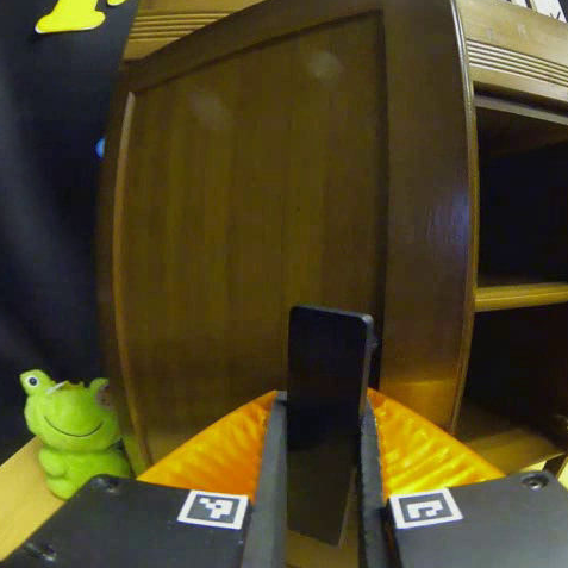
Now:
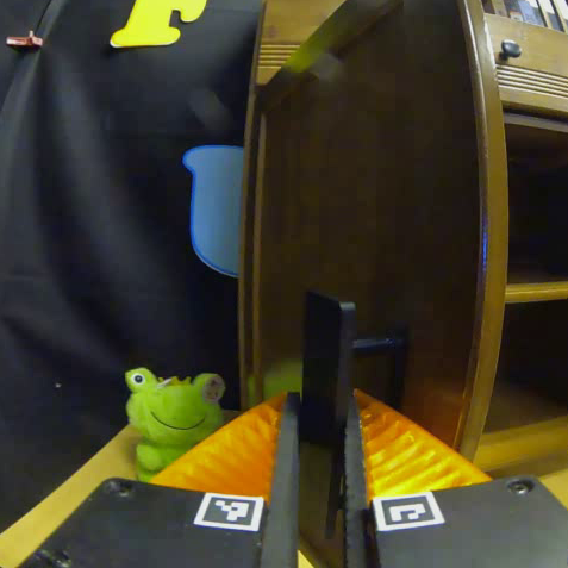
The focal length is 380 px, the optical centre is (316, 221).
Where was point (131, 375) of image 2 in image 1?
[26, 377]
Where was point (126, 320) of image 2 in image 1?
[42, 319]
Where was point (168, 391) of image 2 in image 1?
[60, 395]
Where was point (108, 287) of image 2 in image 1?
[24, 284]
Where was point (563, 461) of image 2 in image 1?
hidden
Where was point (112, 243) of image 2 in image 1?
[26, 238]
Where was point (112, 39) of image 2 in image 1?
[38, 25]
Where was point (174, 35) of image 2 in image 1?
[98, 19]
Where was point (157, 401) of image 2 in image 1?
[50, 406]
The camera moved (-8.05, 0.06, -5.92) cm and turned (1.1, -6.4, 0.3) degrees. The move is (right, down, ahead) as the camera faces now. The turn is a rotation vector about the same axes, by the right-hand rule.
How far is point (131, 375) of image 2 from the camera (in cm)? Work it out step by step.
Match in image 1: (26, 377)
Lens distortion: too large to triangulate
Estimated depth ≈ 43.6 cm
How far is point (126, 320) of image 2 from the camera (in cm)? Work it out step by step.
Match in image 1: (42, 319)
Lens distortion: too large to triangulate
Estimated depth ≈ 73.4 cm
